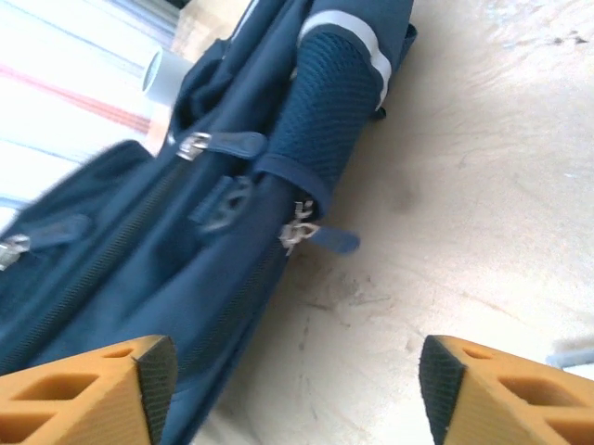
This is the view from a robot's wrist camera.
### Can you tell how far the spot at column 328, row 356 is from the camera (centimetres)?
24.5 cm.

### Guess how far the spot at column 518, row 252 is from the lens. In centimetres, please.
17.1 cm.

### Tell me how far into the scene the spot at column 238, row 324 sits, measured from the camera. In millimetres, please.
201 mm.

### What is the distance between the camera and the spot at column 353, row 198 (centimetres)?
26.1 cm.

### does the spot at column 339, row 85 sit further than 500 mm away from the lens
No.

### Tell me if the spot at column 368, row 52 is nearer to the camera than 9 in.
Yes.

